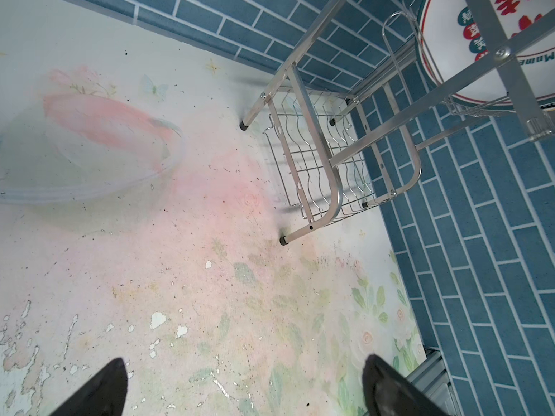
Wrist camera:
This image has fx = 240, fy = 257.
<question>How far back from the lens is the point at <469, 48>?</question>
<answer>30.7 cm</answer>
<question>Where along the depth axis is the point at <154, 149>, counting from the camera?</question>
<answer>34.8 cm</answer>
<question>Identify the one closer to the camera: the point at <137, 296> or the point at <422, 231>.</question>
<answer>The point at <137, 296></answer>
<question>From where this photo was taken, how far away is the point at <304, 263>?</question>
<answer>46.8 cm</answer>
